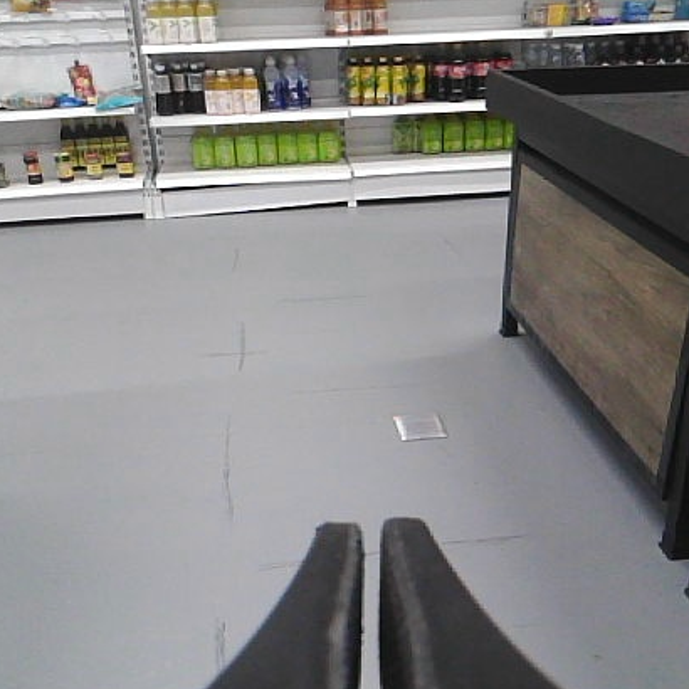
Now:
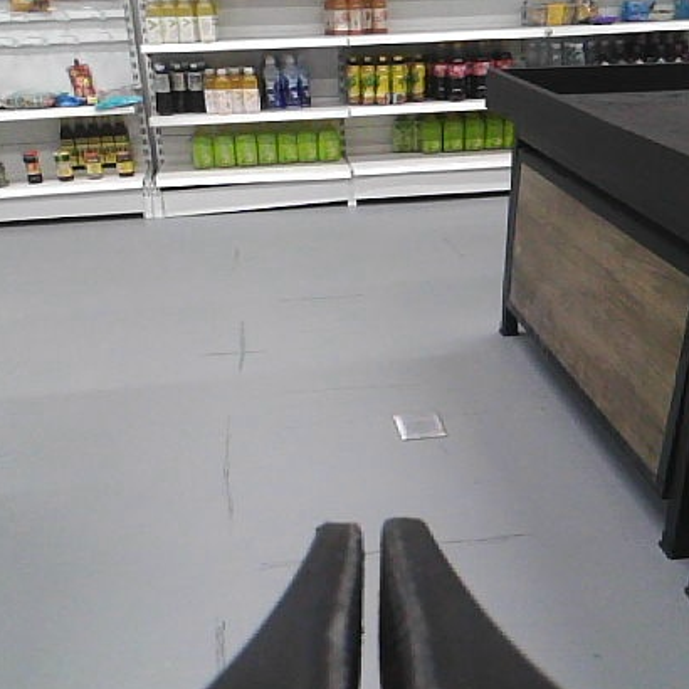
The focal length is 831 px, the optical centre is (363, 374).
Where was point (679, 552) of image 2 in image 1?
[679, 552]
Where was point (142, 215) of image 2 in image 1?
[142, 216]
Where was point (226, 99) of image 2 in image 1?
[226, 100]
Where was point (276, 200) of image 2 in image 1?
[276, 201]
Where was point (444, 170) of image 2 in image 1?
[444, 171]
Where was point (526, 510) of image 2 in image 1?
[526, 510]
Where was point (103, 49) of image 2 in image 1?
[103, 50]
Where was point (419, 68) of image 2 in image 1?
[419, 68]
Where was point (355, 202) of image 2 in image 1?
[355, 203]
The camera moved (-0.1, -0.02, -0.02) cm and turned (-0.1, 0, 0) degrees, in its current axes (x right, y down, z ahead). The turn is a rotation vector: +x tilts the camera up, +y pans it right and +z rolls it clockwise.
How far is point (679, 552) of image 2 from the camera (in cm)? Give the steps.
In image 1: (679, 552)
Lens distortion: small
With the camera's turn undone = (679, 552) rotated by (0.1, 0, 0) degrees = (679, 550)
Disparity in y = 550 − 552 = -2 px, too small to triangulate
Depth by eye ≈ 155.2 cm
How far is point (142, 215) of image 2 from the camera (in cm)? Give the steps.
In image 1: (142, 216)
Lens distortion: small
With the camera's turn undone = (142, 216) rotated by (0.1, 0, 0) degrees = (142, 214)
Disparity in y = 214 − 215 = -1 px, too small to triangulate
Depth by eye ≈ 390.0 cm
